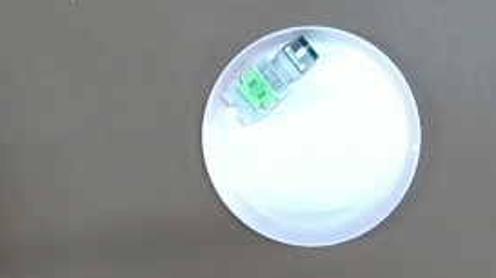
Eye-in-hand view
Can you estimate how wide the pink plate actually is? Approx. 18.5 centimeters.
